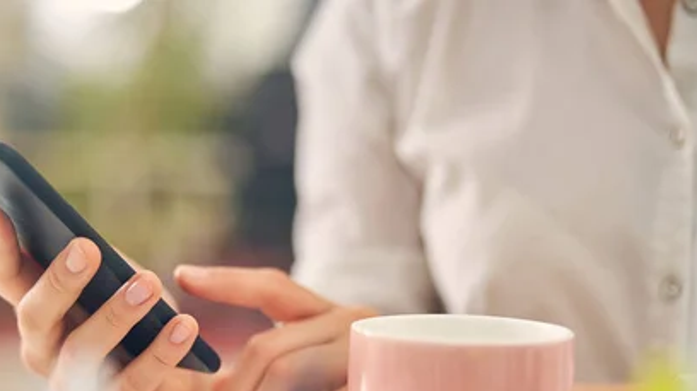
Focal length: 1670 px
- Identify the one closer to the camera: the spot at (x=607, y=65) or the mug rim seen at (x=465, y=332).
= mug rim seen at (x=465, y=332)
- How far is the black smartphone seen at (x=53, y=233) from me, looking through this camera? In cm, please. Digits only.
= 68.8
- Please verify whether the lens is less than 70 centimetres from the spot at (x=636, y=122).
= No
